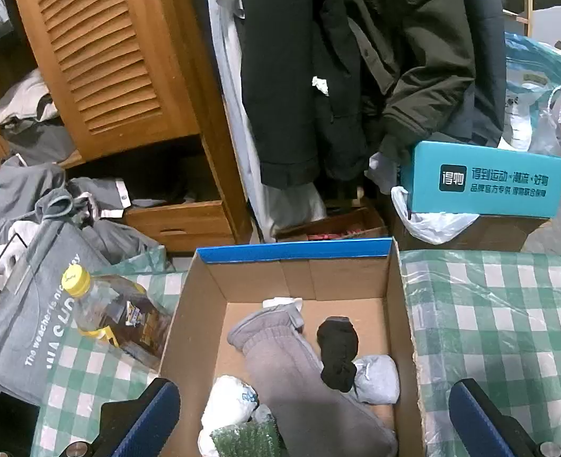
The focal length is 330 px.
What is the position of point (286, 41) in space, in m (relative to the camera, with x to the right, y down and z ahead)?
(0.002, -0.322, 0.491)

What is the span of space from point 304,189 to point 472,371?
25.50 inches

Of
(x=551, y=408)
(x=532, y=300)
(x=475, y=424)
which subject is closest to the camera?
(x=475, y=424)

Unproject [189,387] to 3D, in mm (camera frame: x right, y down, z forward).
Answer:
(-99, 162, 301)

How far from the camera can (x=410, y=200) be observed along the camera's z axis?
1.849ft

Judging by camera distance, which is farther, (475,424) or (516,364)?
(516,364)

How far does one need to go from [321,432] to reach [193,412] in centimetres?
14.3

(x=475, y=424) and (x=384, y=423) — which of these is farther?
(x=384, y=423)

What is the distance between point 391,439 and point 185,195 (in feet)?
3.348

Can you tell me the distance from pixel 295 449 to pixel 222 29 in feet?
2.189

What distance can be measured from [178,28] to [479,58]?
566 mm

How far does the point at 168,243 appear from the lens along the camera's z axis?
3.175 feet

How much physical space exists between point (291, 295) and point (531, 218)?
1.721ft

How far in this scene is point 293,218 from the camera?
87.0cm

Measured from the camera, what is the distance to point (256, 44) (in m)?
0.504

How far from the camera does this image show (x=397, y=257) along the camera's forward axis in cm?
30.2

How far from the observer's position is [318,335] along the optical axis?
331 mm

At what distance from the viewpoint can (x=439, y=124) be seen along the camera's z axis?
49.4 cm

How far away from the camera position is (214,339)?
0.380m

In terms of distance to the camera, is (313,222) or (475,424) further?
(313,222)

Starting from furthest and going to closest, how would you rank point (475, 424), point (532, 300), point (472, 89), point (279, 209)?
point (279, 209) → point (472, 89) → point (532, 300) → point (475, 424)

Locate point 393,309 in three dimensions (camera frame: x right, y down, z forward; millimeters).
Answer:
(123, 86, 330)

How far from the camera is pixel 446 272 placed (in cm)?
38.9
